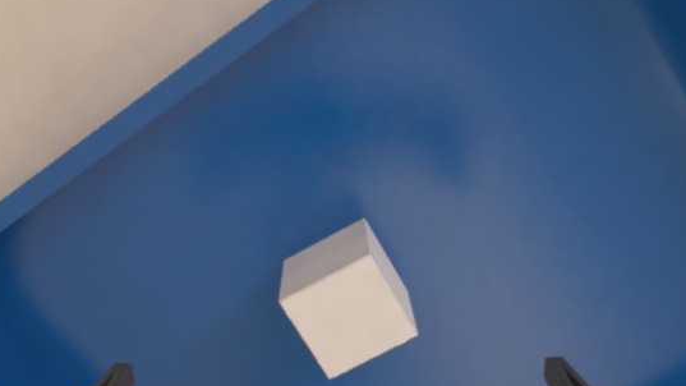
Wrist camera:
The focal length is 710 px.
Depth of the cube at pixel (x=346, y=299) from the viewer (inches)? 8 inches
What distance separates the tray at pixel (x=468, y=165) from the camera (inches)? 9 inches
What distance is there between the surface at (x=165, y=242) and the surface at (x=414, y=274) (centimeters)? 8 centimeters
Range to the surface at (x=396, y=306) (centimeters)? 21 centimeters
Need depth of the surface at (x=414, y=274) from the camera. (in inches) 9 inches
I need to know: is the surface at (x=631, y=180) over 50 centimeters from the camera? Nope
